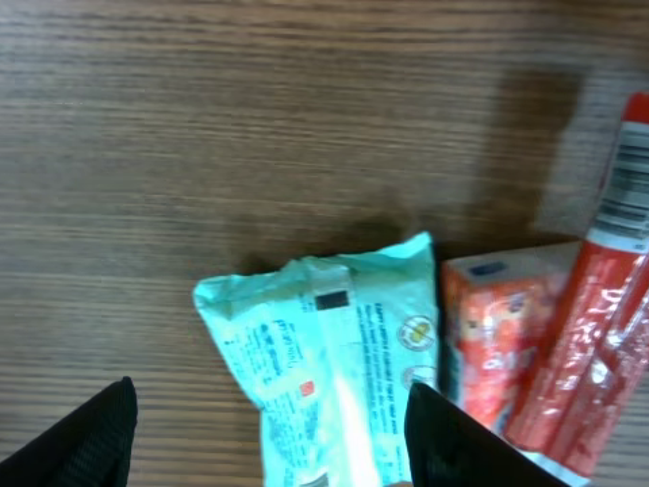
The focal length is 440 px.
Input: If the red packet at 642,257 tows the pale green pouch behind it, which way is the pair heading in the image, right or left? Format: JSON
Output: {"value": "right"}
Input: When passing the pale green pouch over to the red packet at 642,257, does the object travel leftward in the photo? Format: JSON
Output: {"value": "no"}
